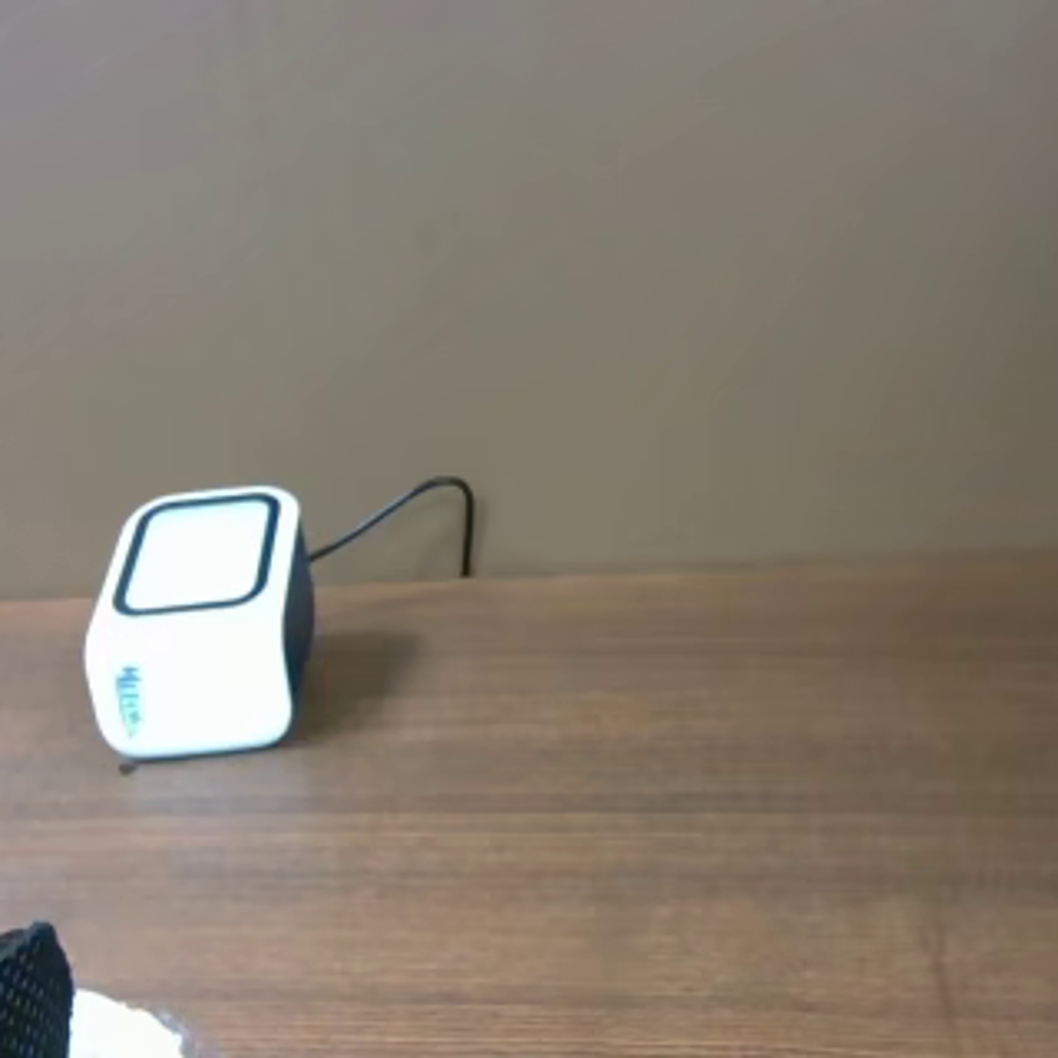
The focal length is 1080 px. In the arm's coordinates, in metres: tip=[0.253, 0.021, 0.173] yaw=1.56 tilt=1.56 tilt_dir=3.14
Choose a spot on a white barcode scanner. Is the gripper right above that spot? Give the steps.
White barcode scanner: pixel (203, 626)
Spot straight below the gripper: below the image
Offset right in the image ≈ -0.183 m
Offset up in the image ≈ 0.348 m
Image right, in the arm's axes = (cos(yaw), sin(yaw)) = (cos(1.56), sin(1.56)) = (0.011, 1.000)
Image up, in the arm's axes = (-sin(yaw), cos(yaw)) = (-1.000, 0.011)
Move = offset right * image right + offset up * image up = -0.183 * (0.011, 1.000) + 0.348 * (-1.000, 0.011) = (-0.350, -0.179) m
Target = tip + move = (0.253, 0.021) + (-0.350, -0.179) = (-0.097, -0.158) m
Distance to move = sqrt((-0.350)^2 + (-0.179)^2) = 0.393 m
Lined up (within 0.02 m)? 0.393 >= 0.02, so no
